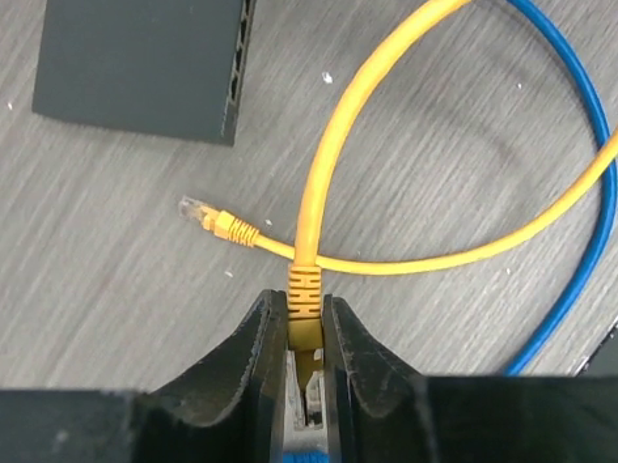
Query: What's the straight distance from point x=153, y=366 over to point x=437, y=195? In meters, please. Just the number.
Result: 0.176
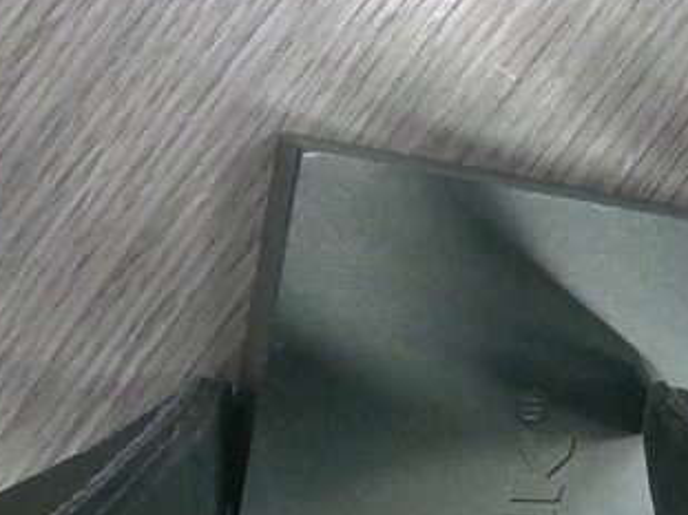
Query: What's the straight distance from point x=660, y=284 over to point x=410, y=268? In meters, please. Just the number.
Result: 0.045
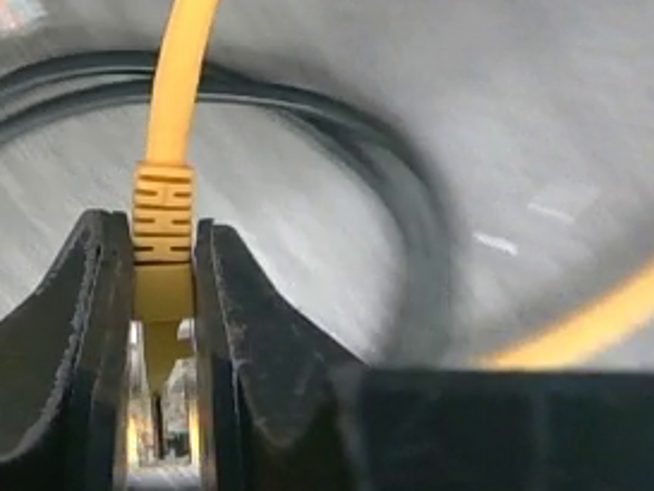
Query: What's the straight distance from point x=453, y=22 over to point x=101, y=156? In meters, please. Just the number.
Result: 0.082
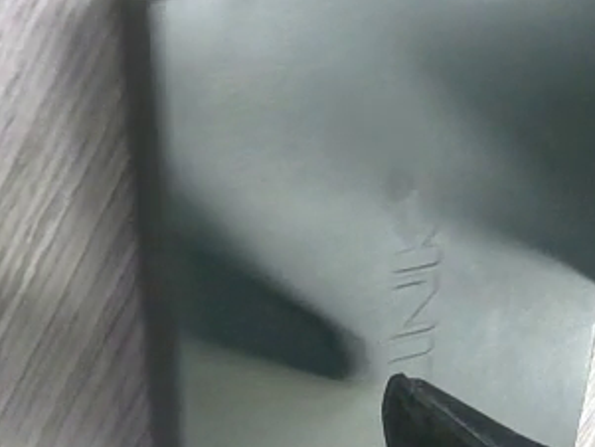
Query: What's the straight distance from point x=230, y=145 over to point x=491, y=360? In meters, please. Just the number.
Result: 0.082
